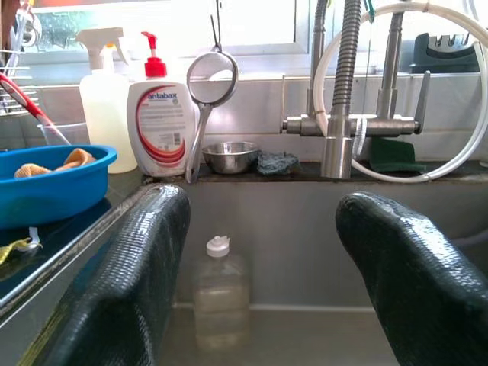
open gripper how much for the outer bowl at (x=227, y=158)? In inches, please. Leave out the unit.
2.9
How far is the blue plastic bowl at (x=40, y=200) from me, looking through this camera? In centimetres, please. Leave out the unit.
27.0
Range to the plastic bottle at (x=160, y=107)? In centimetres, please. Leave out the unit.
40.4
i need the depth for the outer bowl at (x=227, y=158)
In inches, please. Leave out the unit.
16.5
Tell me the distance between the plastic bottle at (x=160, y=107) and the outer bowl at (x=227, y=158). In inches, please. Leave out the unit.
4.4
